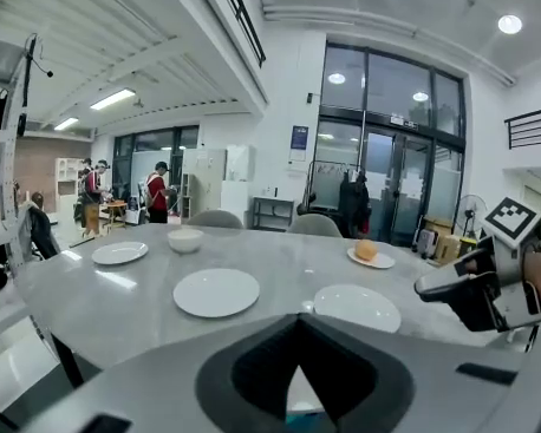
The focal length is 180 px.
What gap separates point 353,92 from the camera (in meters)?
3.111

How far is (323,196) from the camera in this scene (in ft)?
11.137

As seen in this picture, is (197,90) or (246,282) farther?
(197,90)

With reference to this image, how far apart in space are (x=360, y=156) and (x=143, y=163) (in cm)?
517.0

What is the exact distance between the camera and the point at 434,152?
9.309 feet

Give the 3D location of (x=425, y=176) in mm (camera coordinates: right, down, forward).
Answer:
(3321, -945, 2983)

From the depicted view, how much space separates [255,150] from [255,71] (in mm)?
1428

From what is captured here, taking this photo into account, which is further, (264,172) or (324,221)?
(264,172)

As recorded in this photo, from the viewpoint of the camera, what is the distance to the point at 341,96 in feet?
10.405

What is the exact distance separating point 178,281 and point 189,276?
0.088ft

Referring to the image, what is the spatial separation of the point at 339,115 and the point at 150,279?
3930 millimetres

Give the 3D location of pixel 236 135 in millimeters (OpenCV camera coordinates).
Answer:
(-701, -1639, 3479)

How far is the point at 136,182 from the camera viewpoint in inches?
168.22

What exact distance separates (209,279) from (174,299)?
82mm

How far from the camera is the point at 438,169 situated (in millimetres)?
2886

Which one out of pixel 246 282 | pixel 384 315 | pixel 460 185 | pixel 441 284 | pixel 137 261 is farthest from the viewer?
pixel 460 185

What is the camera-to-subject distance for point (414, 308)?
255mm

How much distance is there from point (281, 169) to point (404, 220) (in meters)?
2.843

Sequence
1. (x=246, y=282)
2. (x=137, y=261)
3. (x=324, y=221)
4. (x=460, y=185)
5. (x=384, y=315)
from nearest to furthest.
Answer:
(x=384, y=315) → (x=246, y=282) → (x=137, y=261) → (x=324, y=221) → (x=460, y=185)

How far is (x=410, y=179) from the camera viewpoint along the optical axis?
3088 millimetres

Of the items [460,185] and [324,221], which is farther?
[460,185]

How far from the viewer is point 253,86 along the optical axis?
101.49 inches

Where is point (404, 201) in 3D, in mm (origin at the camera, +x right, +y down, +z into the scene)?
(2832, -372, 3166)
